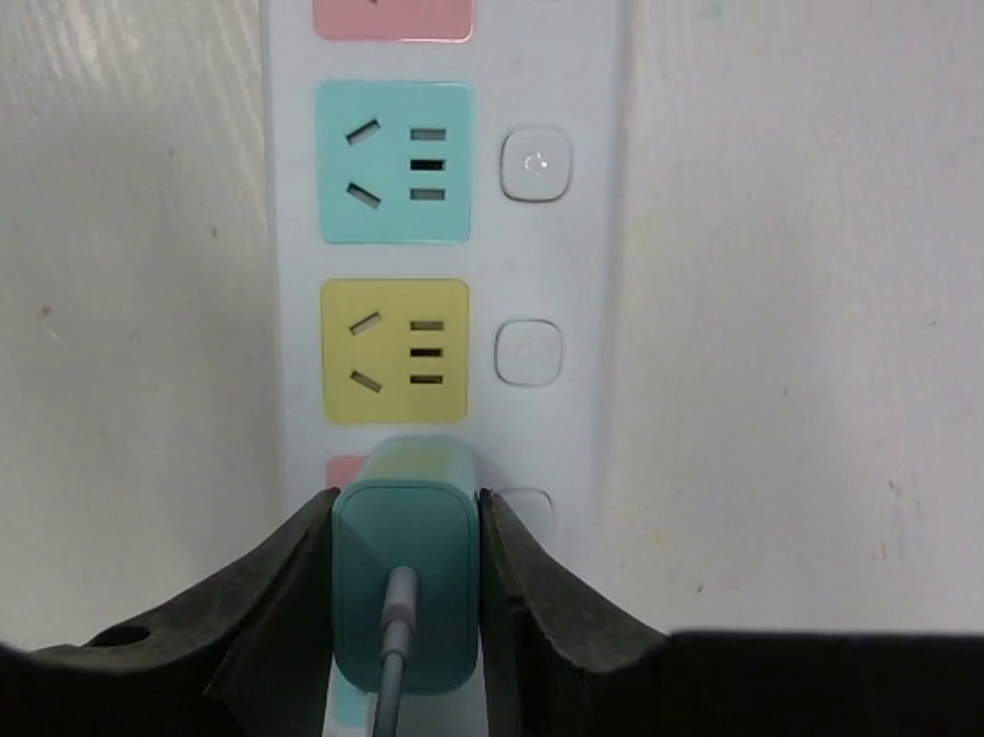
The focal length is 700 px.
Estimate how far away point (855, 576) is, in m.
0.196
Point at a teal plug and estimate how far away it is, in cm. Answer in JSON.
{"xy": [409, 510], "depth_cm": 12.6}
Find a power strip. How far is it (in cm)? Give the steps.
Location: (444, 151)
Edges: (277, 286), (610, 286)
Span in pixels = 610 - 277 = 333 px
Real span ~ 8.0 cm
Depth = focal length * real span / span in pixels = 700 * 8.0 / 333 = 16.8 cm
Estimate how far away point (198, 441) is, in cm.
18.0
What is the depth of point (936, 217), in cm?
17.0
